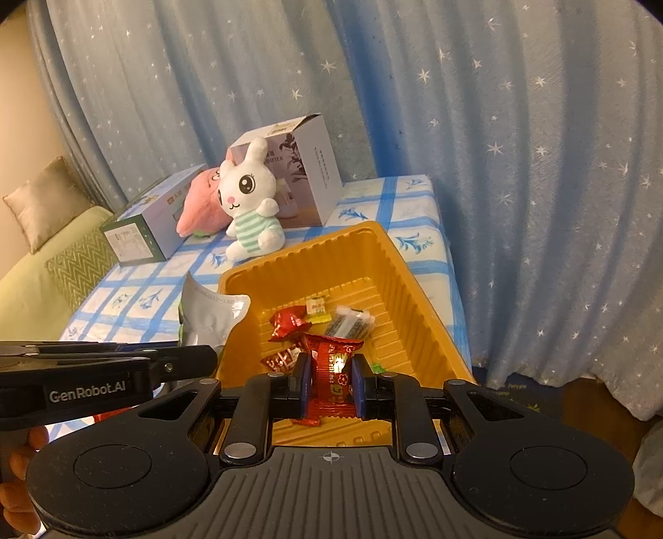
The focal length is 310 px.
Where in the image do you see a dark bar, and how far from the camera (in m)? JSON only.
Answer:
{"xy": [348, 326], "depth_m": 0.327}

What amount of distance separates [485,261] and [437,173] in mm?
250

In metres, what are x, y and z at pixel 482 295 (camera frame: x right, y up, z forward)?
(0.410, -0.023, 0.767)

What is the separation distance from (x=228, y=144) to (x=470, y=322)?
2.845ft

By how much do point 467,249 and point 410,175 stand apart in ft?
0.723

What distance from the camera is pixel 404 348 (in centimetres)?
31.1

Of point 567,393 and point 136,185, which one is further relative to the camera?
point 136,185

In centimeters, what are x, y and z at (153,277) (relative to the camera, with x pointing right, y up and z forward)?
(-37.8, 1.9, 58.8)

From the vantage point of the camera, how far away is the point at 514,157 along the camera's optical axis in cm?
48.8

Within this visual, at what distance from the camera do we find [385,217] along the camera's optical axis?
0.525 metres

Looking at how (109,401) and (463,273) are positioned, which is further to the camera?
(463,273)

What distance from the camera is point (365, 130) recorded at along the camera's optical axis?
60.8 centimetres

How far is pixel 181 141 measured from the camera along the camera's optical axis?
82.7 centimetres

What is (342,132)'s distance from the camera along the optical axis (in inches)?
24.19

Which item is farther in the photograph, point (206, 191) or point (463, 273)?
point (463, 273)

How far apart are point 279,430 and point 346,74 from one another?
0.629m

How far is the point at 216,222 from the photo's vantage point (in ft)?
2.030

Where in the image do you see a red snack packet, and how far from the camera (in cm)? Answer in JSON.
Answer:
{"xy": [332, 373], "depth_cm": 13.8}

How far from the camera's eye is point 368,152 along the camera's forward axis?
0.642m
